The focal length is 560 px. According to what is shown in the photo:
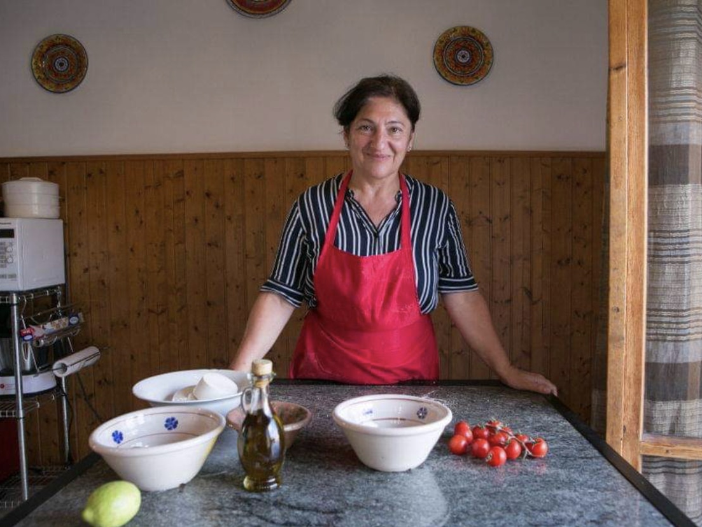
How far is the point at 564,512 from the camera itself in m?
0.78

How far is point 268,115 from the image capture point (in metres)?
3.28

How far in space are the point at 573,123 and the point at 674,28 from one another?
76.6 inches

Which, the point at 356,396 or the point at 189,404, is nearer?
the point at 189,404

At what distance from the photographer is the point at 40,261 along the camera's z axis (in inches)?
120

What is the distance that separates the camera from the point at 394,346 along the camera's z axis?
172 centimetres

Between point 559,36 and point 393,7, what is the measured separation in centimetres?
95

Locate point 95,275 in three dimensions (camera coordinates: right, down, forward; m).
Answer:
(-1.54, 0.07, 3.41)

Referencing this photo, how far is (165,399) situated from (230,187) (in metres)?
2.30

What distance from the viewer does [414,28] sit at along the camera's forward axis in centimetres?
317

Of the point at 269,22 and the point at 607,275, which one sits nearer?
the point at 607,275

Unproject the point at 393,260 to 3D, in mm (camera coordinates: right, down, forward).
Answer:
(129, -8, 1688)

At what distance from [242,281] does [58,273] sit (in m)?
1.05

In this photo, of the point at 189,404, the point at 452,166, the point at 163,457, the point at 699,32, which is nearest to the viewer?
the point at 163,457

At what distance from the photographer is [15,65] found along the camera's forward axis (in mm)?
3411

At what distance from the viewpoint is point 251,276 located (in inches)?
131

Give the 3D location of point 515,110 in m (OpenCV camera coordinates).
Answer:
(0.94, -0.87, 3.16)

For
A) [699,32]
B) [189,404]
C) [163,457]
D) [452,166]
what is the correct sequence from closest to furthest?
1. [163,457]
2. [189,404]
3. [699,32]
4. [452,166]

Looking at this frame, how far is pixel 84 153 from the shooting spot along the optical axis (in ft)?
11.2

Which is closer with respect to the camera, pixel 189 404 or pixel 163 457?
pixel 163 457

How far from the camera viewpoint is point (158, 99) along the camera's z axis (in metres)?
3.34

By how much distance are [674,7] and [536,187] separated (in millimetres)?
1911

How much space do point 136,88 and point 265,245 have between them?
121 centimetres
